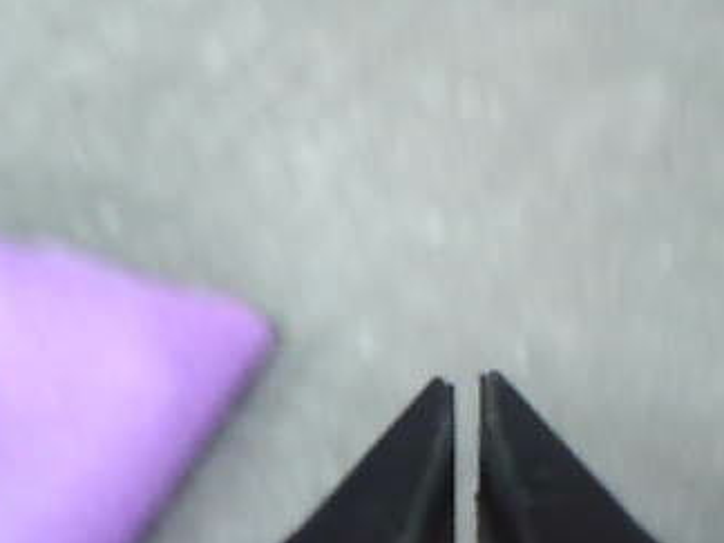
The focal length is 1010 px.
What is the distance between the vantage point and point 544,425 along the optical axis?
0.364ft

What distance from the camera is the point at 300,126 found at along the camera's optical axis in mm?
423

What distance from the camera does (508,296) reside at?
350mm

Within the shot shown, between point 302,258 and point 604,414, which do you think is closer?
point 604,414

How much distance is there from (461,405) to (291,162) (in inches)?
11.83

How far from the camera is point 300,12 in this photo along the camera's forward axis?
472 millimetres

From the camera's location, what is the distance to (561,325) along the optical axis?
0.338 m

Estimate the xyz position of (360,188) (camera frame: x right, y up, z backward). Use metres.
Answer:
(-0.001, 0.032, -0.395)

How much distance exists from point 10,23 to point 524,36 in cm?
25.7

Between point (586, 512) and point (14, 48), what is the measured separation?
0.465m

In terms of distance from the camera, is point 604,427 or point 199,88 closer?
point 604,427

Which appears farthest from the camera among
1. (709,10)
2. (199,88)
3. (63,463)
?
(199,88)

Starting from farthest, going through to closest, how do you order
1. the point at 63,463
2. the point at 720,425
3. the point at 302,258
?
the point at 302,258
the point at 63,463
the point at 720,425

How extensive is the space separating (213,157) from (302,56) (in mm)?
66

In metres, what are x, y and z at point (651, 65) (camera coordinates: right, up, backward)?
(0.119, 0.084, -0.402)

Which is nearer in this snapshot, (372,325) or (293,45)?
(372,325)

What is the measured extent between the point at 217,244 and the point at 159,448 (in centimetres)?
9.4

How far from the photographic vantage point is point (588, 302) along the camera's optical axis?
1.118 feet

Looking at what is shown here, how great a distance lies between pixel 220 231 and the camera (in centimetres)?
39.7

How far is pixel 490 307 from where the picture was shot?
0.349 m

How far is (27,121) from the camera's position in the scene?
461mm

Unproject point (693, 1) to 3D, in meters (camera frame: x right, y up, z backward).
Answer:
(0.144, 0.117, -0.421)

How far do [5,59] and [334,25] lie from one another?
0.158m
